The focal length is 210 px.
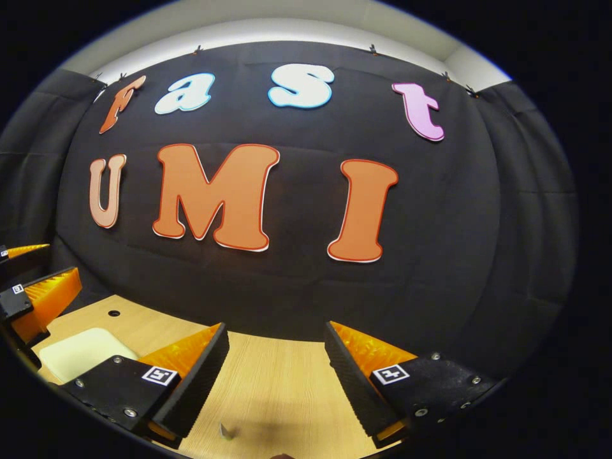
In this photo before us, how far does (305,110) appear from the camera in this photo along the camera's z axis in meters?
0.451

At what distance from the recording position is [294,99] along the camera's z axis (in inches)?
17.54

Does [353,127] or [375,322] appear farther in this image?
[375,322]

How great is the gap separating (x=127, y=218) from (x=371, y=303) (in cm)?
81.0

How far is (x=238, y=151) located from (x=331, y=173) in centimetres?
23.7

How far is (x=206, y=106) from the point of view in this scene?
1.437 feet

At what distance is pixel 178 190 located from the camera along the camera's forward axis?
18.08 inches

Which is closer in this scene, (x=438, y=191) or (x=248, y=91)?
(x=248, y=91)

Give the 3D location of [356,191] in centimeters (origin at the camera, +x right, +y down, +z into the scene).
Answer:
(12.5, -10.5, 48.4)

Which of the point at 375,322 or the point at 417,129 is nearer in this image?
the point at 417,129

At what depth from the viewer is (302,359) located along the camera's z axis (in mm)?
517

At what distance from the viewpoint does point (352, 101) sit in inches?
17.69

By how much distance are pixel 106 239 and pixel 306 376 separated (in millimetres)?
842

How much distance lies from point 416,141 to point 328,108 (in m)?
0.266

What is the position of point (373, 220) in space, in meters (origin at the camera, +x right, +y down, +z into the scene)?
(0.173, -0.025, 0.498)

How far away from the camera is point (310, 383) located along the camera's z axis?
408 millimetres

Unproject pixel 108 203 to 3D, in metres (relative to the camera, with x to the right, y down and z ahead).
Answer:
(-0.661, -0.113, 0.444)

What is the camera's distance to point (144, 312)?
0.521m

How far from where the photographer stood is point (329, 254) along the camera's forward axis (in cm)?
50.9

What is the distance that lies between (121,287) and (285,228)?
0.682 metres

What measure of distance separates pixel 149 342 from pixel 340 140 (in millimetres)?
855
